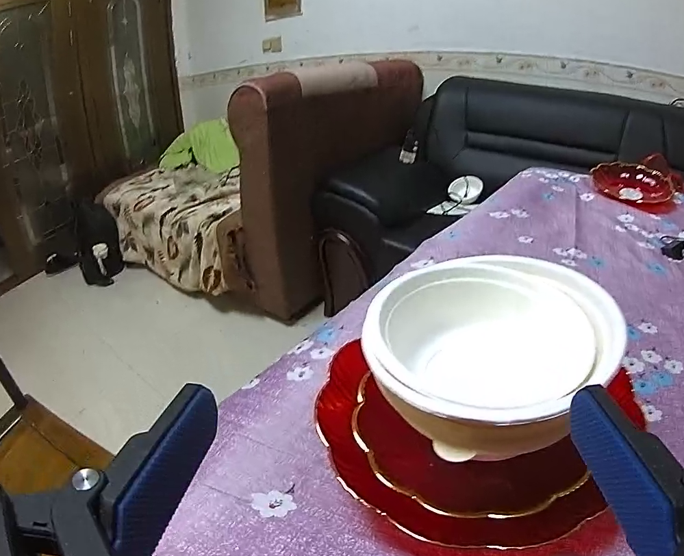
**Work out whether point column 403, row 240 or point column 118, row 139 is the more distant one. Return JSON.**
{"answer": "point column 118, row 139"}

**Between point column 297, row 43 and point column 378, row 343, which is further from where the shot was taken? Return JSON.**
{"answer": "point column 297, row 43"}

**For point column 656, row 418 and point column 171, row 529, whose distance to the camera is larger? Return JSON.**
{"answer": "point column 656, row 418"}

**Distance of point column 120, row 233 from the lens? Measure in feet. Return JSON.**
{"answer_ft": 7.2}

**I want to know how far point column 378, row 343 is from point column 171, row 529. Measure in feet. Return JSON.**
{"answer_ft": 0.6}

